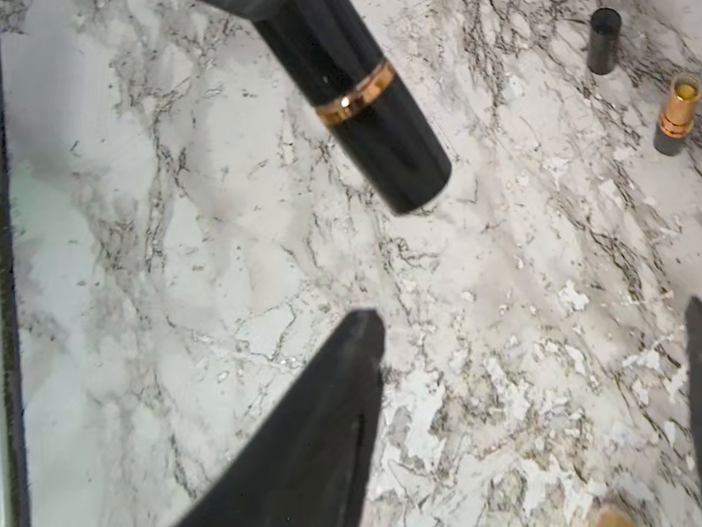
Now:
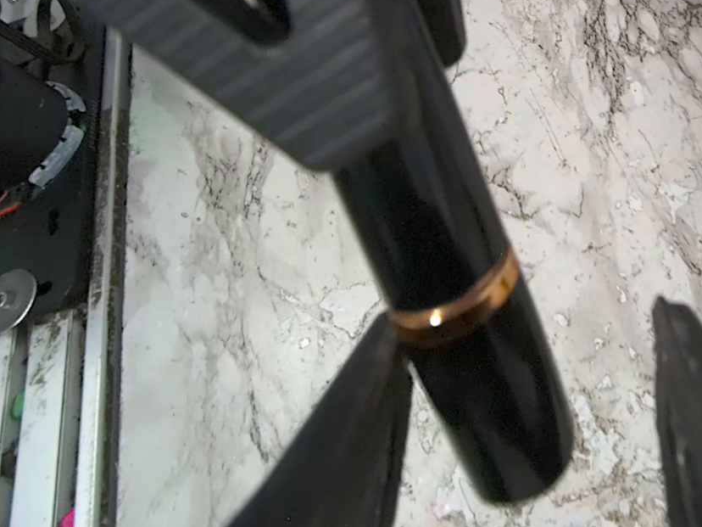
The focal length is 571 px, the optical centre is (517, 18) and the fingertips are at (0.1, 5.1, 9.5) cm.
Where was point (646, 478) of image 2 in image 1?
[555, 413]
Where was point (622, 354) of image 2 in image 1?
[524, 312]
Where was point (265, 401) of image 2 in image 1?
[187, 442]
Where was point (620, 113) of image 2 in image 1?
[502, 105]
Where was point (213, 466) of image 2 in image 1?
[138, 518]
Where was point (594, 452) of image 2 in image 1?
[508, 404]
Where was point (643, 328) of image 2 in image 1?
[541, 286]
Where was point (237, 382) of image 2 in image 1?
[156, 430]
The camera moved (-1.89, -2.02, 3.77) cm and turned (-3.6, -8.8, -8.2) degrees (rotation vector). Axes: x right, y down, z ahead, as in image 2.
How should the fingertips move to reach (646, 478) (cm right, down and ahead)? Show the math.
In image 1: (555, 413)
Lens distortion: small
Corrected for the turn = (555, 413) rotated by (3.6, 8.8, 8.2) degrees = (588, 375)
Shift in y = 375 - 478 = -103 px
Pixels from centre = 375 - 18 = 357 px
Depth = (focal length * move down - pixels from centre * move ahead) / shift = (571 * (-2.02) - 357 * 3.77) / (-103) = (-1153.42 - 1345.89) / (-103) = -2499.31 / (-103) = 24.3 cm
Right of the camera: about 5.5 cm
Down from the camera: about 18.3 cm
Offset = (right, down, depth) - fingertips = (5.5, 18.3, 24.3) - (0.1, 5.1, 9.5) = (5.4, 13.2, 14.8) cm
Is that point where the fingertips would close? no
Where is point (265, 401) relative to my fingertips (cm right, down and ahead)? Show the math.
In image 1: (187, 442)
Lens distortion: small
Corrected for the turn = (187, 442) rotated by (3.6, 8.8, 8.2) degrees = (258, 321)
Shift in y = 321 - 401 = -80 px
Pixels from centre = 321 - 18 = 303 px
Depth = (focal length * move down - pixels from centre * move ahead) / shift = (571 * (-2.02) - 303 * 3.77) / (-80) = (-1153.42 - 1142.31) / (-80) = -2295.73 / (-80) = 28.7 cm
Right of the camera: about -12.7 cm
Down from the camera: about 18.1 cm
Offset = (right, down, depth) - fingertips = (-12.7, 18.1, 28.7) - (0.1, 5.1, 9.5) = (-12.8, 13.0, 19.2) cm
Is that point where the fingertips would close? no
